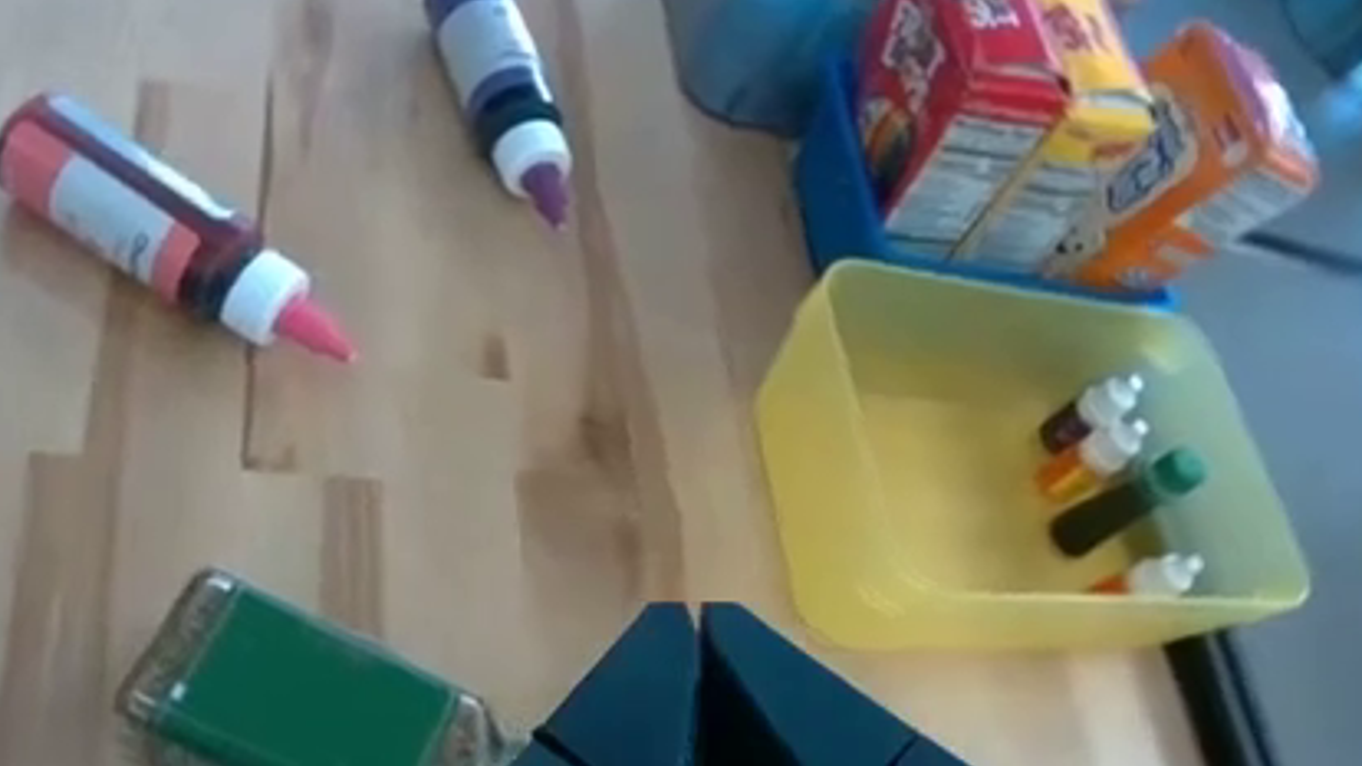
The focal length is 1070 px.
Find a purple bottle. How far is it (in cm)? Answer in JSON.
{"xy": [478, 27], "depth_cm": 40.9}
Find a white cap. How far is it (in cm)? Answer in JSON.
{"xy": [268, 287], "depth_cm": 32.3}
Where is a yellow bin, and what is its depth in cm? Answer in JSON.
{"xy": [932, 363], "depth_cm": 42.6}
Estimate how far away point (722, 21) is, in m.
0.45
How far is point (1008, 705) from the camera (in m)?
0.39
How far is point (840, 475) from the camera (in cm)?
34.4
